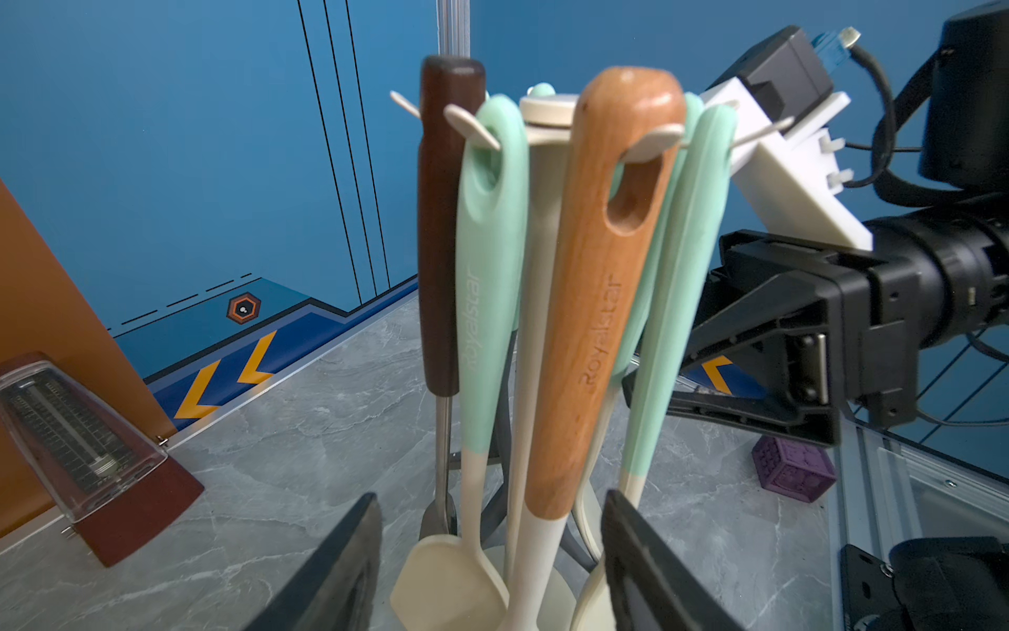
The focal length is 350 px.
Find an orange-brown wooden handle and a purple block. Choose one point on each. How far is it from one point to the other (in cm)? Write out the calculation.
Orange-brown wooden handle: at (632, 99), depth ≈ 6.5 cm
Purple block: at (796, 474), depth ≈ 42.3 cm
Difference across the image ≈ 40.4 cm
Depth difference = 42.3 - 6.5 = 35.8 cm
Total distance = √(difference across the image² + depth difference²) = √(40.4² + 35.8²) = 54.0 cm
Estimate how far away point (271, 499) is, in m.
0.418
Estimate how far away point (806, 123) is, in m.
0.139
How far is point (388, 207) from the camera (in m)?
0.682
